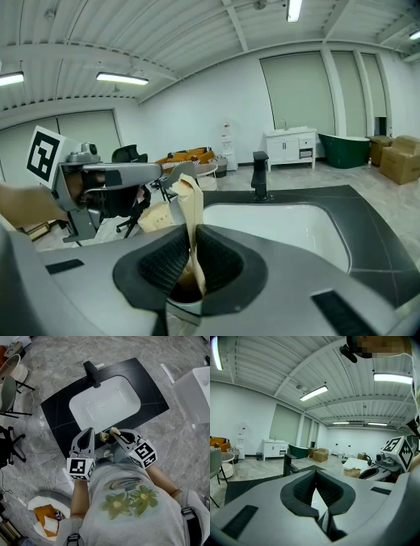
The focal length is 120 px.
What's the z-distance of point (274, 64) from the camera?
[A] 2.35m
[B] 4.90m
[A]
How far away from the viewer does point (273, 126) sit?
[A] 2.84m
[B] 4.14m
[A]
I'd like the distance from the camera to point (108, 236).
[A] 1.36m
[B] 2.70m
[A]
From the camera, how far is point (268, 114)?
[A] 2.79m
[B] 11.80m
[C] 24.29m
[D] 5.74m
[A]
Is point (140, 130) less than 7m from the camera?
[A] No
[B] Yes
[B]
